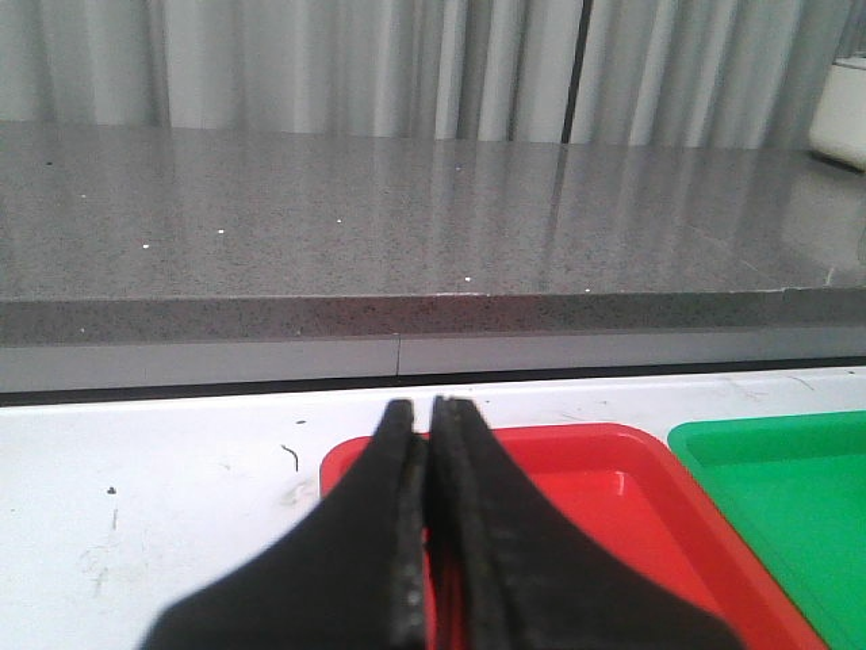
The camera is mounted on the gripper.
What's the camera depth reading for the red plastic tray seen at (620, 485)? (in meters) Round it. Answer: 0.51 metres
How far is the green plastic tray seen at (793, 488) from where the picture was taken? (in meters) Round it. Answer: 0.52 metres
